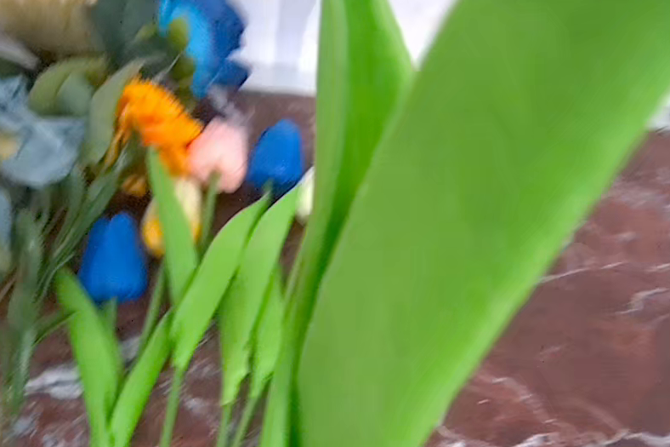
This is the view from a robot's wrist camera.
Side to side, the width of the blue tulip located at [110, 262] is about 34 mm.
